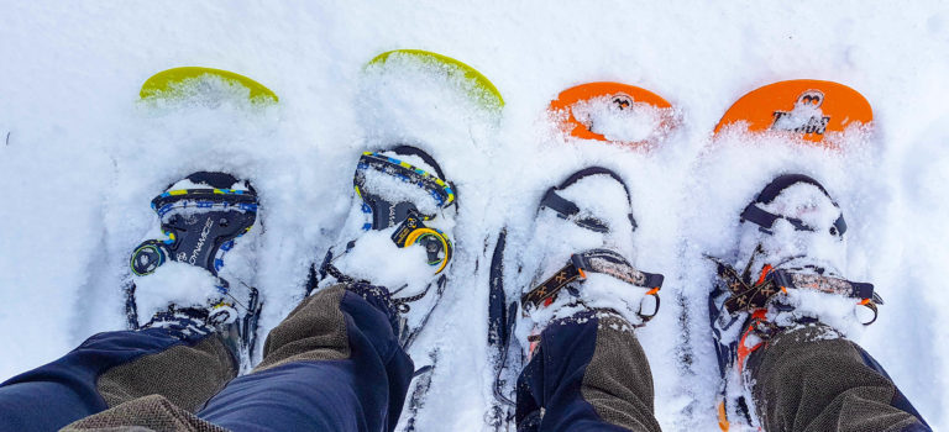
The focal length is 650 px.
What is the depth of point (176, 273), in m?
0.714
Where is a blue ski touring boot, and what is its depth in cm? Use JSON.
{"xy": [396, 235], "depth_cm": 71.8}
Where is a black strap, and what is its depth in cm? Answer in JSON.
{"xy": [787, 282], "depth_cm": 67.9}
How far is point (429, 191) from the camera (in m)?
0.741
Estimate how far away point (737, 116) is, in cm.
75.5
